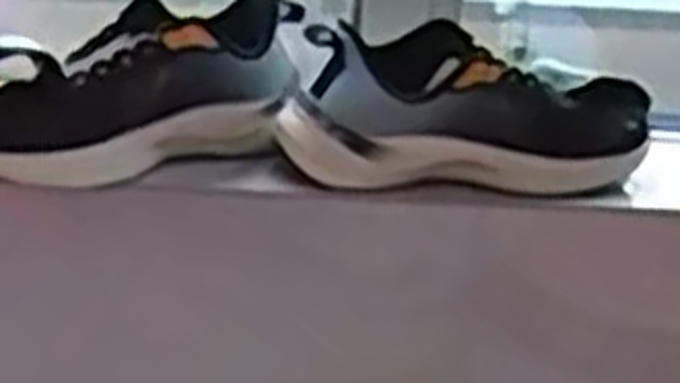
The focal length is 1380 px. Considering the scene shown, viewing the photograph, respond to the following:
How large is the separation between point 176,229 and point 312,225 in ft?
0.484

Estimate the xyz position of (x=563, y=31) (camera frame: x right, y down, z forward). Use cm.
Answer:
(21.4, -15.3, 131.5)

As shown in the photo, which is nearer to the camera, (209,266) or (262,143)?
(262,143)

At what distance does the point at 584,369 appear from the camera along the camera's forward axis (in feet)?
4.671

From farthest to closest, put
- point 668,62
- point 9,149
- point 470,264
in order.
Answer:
point 470,264 → point 668,62 → point 9,149

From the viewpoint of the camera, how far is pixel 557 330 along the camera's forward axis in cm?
144.0

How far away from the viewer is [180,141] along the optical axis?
1.011 meters

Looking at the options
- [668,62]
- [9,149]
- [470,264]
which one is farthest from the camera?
[470,264]

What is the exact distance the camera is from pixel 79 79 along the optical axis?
0.968m

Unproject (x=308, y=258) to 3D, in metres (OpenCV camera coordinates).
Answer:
(-0.034, 0.073, 1.523)

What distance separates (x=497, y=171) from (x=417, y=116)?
0.228ft

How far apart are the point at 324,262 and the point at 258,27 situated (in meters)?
0.526

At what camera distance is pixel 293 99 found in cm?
101.2

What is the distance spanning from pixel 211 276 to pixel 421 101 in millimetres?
597

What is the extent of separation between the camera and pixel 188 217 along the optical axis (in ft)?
5.055

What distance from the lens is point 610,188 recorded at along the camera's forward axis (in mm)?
1033

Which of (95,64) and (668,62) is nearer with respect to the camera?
(95,64)

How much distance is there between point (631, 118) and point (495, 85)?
0.132 meters

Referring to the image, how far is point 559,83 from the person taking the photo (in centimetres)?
101.2

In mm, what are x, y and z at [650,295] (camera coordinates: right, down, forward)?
(306, 103, 1342)

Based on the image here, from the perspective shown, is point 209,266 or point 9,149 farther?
point 209,266

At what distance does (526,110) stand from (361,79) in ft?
0.400

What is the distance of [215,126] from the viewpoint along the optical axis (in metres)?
1.022
